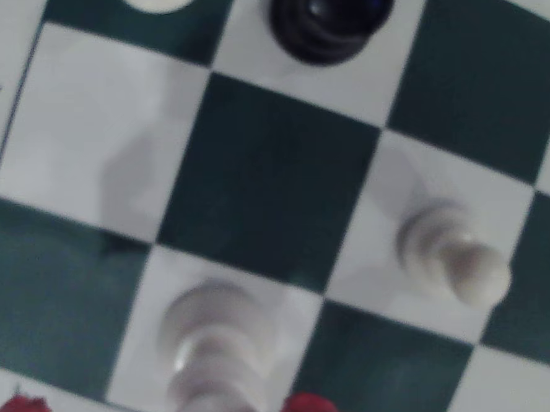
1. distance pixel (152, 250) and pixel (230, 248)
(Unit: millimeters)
17 millimeters.
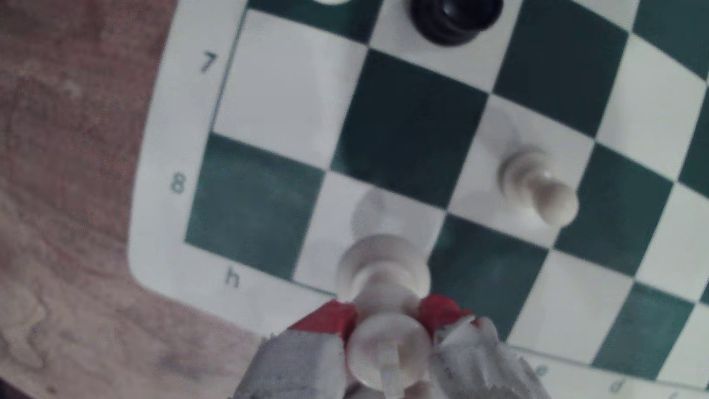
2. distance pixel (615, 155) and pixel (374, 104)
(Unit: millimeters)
80 millimeters.
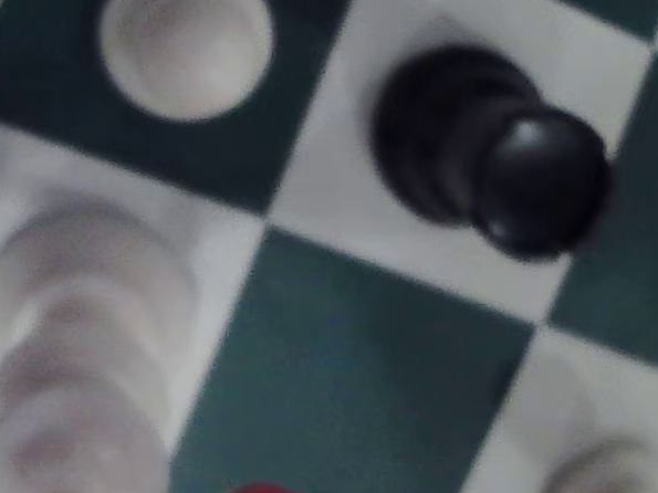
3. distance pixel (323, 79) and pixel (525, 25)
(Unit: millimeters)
26 millimeters.
